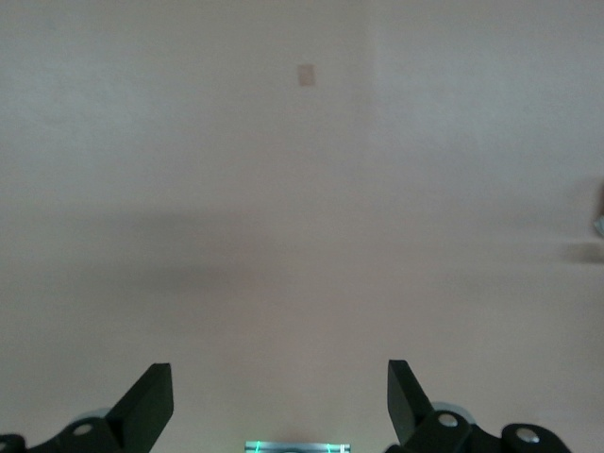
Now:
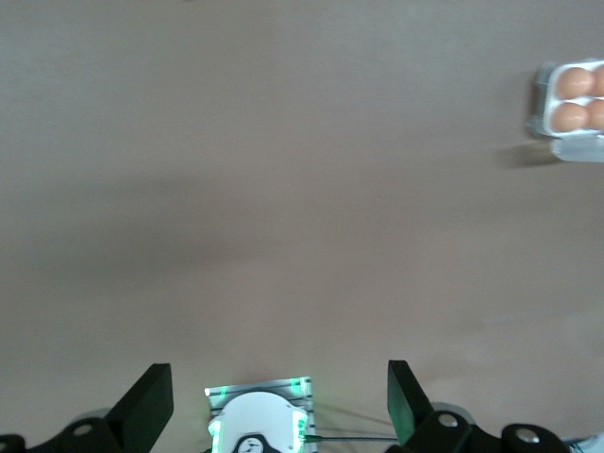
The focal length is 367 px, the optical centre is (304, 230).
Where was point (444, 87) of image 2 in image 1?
[519, 181]
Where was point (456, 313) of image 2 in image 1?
[507, 401]
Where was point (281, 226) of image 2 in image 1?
[348, 288]
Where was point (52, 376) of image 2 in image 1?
[100, 401]
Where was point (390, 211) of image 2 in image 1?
[453, 289]
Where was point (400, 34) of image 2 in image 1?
[483, 131]
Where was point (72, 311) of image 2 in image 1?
[135, 340]
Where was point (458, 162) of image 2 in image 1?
[524, 251]
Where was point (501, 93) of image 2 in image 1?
[572, 193]
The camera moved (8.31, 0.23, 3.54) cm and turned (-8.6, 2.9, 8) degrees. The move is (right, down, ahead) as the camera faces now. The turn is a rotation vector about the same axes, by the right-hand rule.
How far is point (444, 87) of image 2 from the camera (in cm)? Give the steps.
In image 1: (519, 181)
Lens distortion: small
With the camera's turn undone = (519, 181) rotated by (8.6, -2.9, -8) degrees = (490, 97)
Disparity in x = 490 - 444 = 46 px
Pixels from centre = 490 - 304 = 186 px
Depth = (focal length · move right - pixels from centre · move ahead) / disparity = (367 · 8.31 - 186 · 3.54) / 46 = (3049.77 - 658.44) / 46 = 2391.33 / 46 = 52.0 cm
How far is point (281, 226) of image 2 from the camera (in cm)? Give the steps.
In image 1: (348, 288)
Lens distortion: small
With the camera's turn undone = (348, 288) rotated by (8.6, -2.9, -8) degrees = (333, 227)
Disparity in x = 333 - 281 = 52 px
Pixels from centre = 333 - 304 = 29 px
Depth = (focal length · move right - pixels from centre · move ahead) / disparity = (367 · 8.31 - 29 · 3.54) / 52 = (3049.77 - 102.66) / 52 = 2947.11 / 52 = 56.7 cm
